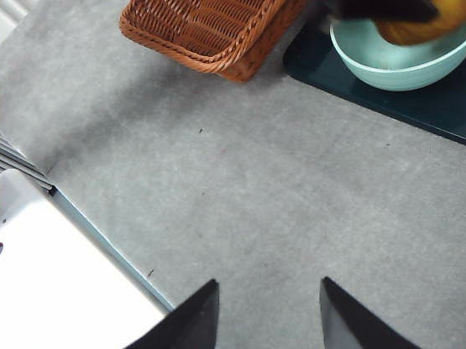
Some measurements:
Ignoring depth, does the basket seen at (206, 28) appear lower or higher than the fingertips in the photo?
The basket seen at (206, 28) is higher in the photo.
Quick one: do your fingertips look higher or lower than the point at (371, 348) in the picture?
In the picture, the fingertips appear higher than the point at (371, 348).
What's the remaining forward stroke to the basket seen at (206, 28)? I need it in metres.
Something like 0.394 metres.
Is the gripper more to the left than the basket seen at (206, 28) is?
No
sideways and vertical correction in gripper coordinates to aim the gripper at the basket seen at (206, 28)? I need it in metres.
Shift 0.073 metres left and 0.099 metres up.
